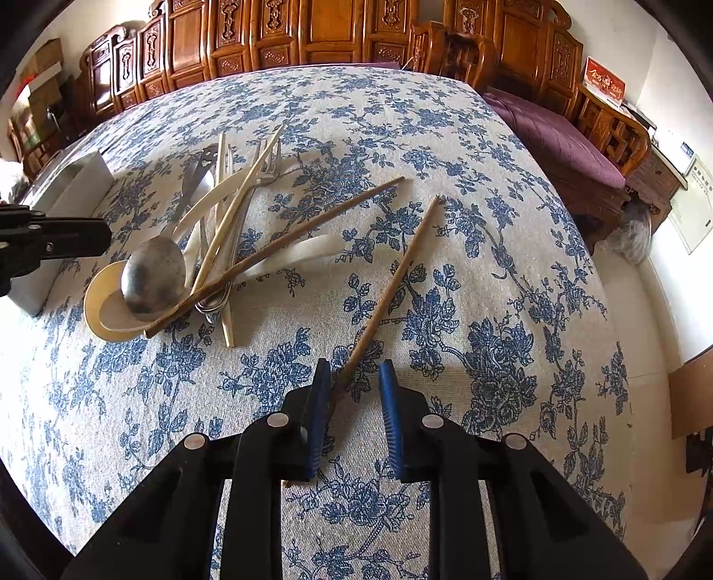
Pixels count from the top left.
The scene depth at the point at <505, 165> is 23.5 cm.
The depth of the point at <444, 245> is 17.2 cm.
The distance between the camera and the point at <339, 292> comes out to 15.2 cm.
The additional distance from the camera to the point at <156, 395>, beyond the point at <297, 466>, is 5.3 cm.
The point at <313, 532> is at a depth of 9.0 cm.
